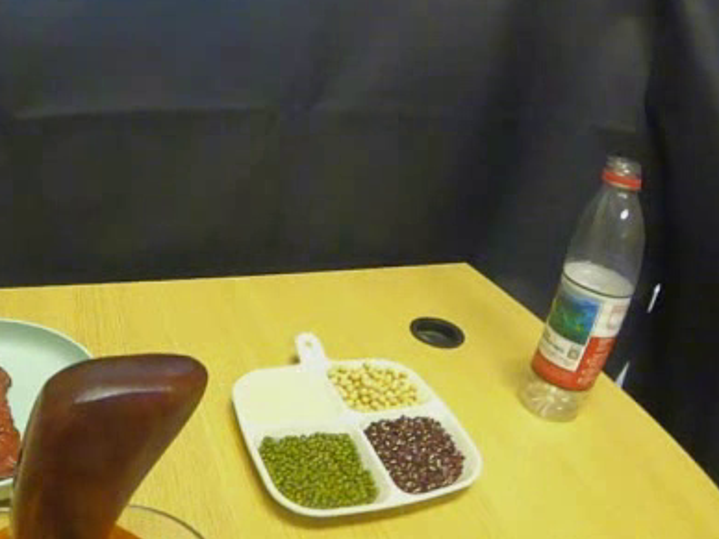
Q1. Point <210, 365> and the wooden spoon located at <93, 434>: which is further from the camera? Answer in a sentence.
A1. In this photo, of point <210, 365> and the wooden spoon located at <93, 434>, the more distant one is point <210, 365>.

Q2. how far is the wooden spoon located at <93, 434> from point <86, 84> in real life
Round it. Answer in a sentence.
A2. A straight line from point <86, 84> to the wooden spoon located at <93, 434> would be 57 centimeters long.

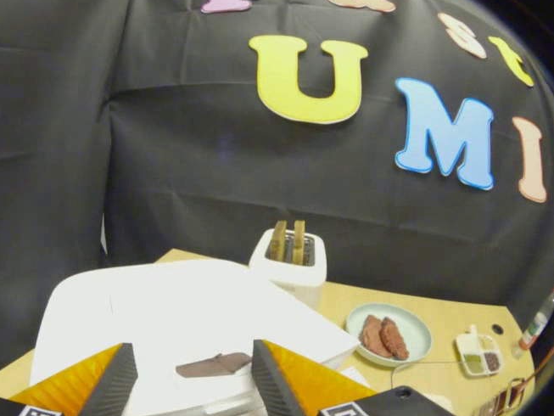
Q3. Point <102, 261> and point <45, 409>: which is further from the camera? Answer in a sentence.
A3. In this photo, of point <102, 261> and point <45, 409>, the more distant one is point <102, 261>.

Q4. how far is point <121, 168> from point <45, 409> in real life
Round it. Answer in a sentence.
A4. A straight line from point <45, 409> to point <121, 168> would be 93 centimeters long.

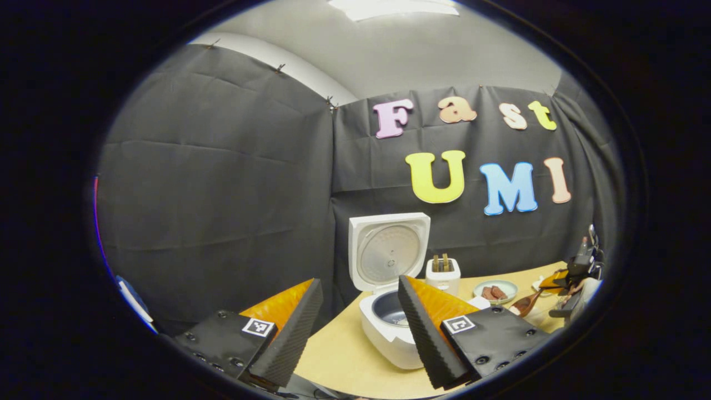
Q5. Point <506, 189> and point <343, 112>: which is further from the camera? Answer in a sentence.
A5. In this photo, of point <506, 189> and point <343, 112>, the more distant one is point <343, 112>.

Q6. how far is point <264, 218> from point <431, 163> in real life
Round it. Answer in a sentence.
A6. A straight line from point <431, 163> to point <264, 218> would be 96 centimeters long.

